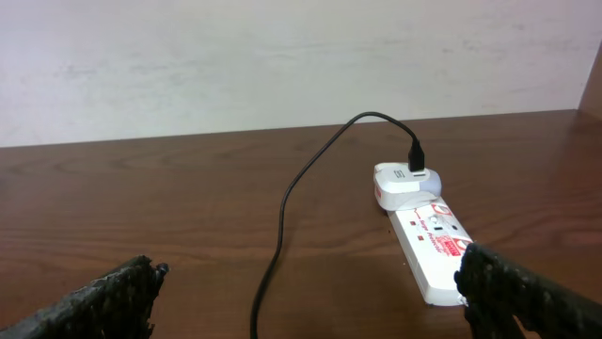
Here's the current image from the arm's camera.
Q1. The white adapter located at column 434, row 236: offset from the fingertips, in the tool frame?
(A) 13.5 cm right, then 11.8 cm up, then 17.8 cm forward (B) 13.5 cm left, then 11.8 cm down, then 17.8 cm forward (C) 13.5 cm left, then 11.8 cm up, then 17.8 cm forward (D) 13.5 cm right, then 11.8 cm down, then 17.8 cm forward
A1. D

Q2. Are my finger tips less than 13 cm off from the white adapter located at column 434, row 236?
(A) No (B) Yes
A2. A

